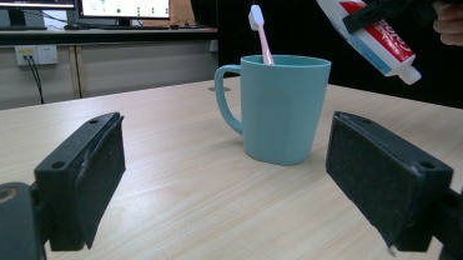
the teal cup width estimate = 11 centimetres.
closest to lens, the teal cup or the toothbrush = The teal cup.
